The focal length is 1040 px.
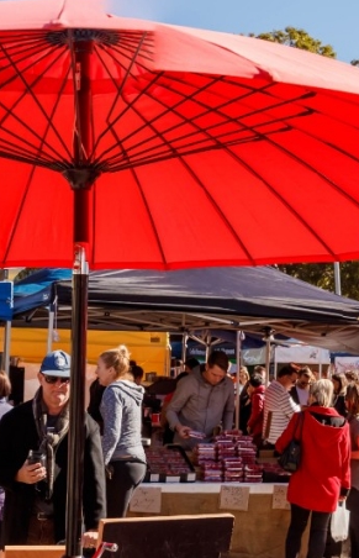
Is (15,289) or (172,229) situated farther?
(15,289)

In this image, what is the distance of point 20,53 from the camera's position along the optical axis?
2387 millimetres

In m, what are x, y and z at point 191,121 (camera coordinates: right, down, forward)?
(0.03, -0.40, 2.68)

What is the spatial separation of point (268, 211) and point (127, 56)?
48.4 inches

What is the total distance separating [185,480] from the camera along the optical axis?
9791 mm

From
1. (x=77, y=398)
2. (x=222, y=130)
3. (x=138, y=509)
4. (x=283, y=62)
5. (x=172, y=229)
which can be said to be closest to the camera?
(x=283, y=62)

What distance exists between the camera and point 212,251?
360 cm

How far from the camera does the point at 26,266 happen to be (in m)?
3.85

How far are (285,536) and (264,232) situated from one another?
690 centimetres

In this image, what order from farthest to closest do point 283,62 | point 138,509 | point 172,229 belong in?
point 138,509
point 172,229
point 283,62

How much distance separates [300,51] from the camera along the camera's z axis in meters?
2.28

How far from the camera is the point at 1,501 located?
7981 mm

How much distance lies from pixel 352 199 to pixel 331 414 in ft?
19.8

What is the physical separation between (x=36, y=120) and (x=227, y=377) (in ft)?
27.0

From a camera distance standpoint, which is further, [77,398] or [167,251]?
[167,251]

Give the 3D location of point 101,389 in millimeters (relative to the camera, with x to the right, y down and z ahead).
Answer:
(-723, 1027, 9670)

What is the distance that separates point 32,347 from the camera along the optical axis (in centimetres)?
1829

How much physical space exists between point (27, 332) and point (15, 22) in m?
16.9

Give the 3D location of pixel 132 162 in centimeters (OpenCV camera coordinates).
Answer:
(-12, -30, 268)

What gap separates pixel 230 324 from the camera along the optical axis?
43.5ft

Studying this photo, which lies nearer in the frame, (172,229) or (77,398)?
(77,398)

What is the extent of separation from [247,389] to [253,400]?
4.39 ft

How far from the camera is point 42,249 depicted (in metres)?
3.83
